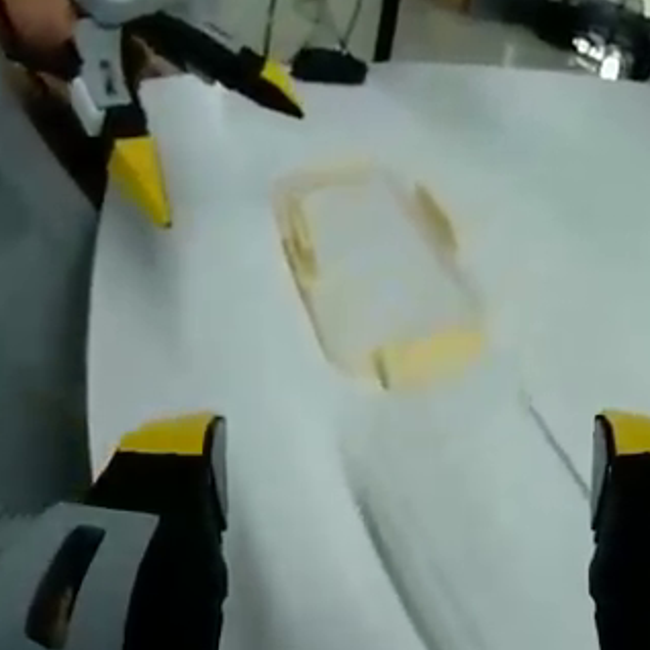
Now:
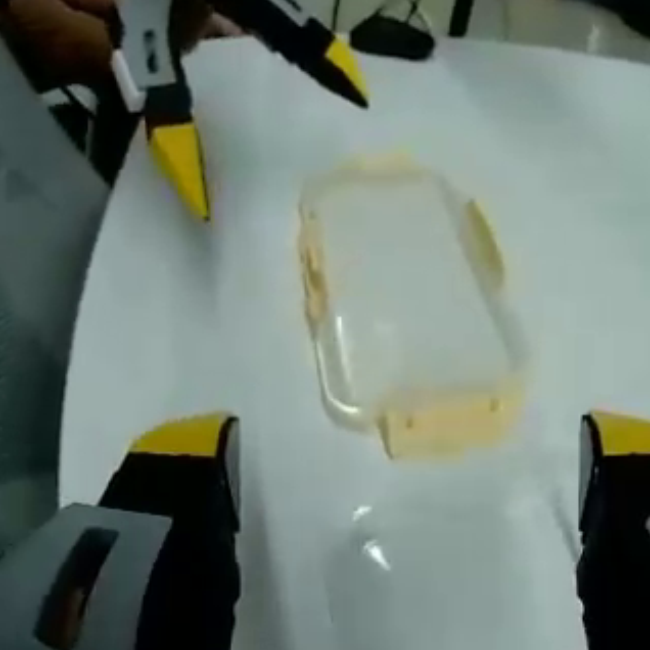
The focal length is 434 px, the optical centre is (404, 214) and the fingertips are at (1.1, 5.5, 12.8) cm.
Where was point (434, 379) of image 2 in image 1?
[412, 336]
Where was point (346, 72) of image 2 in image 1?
[280, 87]
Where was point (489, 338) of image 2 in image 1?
[455, 301]
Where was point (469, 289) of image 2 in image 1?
[432, 264]
